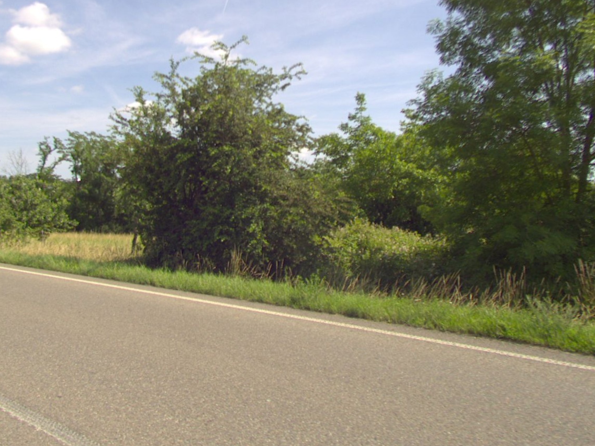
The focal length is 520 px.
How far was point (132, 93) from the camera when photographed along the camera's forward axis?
493 inches

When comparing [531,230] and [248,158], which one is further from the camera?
[531,230]

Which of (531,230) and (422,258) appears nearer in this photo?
(531,230)

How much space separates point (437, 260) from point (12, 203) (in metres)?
23.7

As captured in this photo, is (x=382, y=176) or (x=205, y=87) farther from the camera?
(x=382, y=176)

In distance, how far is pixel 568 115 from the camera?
37.3 feet

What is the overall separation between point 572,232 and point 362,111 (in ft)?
49.4

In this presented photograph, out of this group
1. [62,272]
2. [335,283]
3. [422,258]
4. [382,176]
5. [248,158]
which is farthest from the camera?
[382,176]

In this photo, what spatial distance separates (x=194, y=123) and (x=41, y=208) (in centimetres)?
1972

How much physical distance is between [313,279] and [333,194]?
2085 mm

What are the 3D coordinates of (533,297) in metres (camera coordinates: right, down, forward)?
(5.27, 1.61, 12.99)

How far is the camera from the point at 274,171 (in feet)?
39.2

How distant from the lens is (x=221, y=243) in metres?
12.5

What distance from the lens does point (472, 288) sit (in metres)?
13.3

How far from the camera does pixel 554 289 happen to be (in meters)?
12.2

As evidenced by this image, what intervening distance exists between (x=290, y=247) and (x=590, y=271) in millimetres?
6748

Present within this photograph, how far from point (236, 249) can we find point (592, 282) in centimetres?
778

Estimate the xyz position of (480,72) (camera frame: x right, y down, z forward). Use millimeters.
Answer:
(5105, -4155, 15558)

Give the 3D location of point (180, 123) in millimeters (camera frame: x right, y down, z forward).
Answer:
(-3110, -2562, 13474)

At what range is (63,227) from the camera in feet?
101

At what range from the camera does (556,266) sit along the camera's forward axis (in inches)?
506

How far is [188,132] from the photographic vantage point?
42.2 feet

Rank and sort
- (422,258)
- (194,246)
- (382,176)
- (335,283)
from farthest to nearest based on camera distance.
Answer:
1. (382,176)
2. (422,258)
3. (335,283)
4. (194,246)
